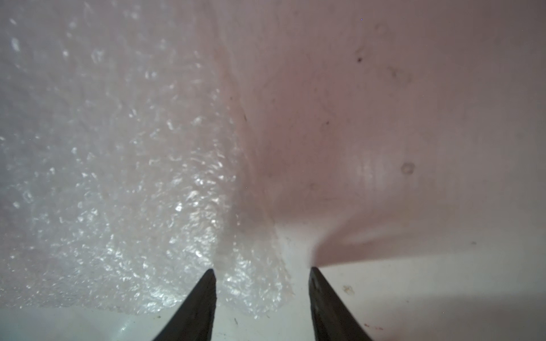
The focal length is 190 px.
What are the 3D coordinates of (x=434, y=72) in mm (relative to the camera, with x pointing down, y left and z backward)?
(-28, -52, -59)

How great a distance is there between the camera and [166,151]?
0.081 m

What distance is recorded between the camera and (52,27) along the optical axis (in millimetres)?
70

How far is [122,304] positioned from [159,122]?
0.145 m

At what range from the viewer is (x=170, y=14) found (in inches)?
2.46

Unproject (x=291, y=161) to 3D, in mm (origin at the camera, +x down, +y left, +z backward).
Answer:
(-3, -10, -79)

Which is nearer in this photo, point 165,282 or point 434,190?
point 434,190

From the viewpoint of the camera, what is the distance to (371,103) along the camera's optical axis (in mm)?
65

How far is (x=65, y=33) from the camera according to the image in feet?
0.228

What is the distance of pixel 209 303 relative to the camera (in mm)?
81

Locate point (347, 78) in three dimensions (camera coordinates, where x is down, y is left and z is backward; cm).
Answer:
(-2.9, -2.7, -6.3)

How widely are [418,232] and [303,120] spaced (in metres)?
0.069

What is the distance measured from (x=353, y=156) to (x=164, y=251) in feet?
0.359

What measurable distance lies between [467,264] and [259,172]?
3.99 inches

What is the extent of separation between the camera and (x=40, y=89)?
7.8 centimetres

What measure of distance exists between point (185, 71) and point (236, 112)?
2.2 cm

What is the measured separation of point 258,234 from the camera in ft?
0.320

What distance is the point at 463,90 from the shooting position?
0.060m

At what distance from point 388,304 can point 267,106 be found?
0.119 m

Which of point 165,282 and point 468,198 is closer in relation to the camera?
point 468,198
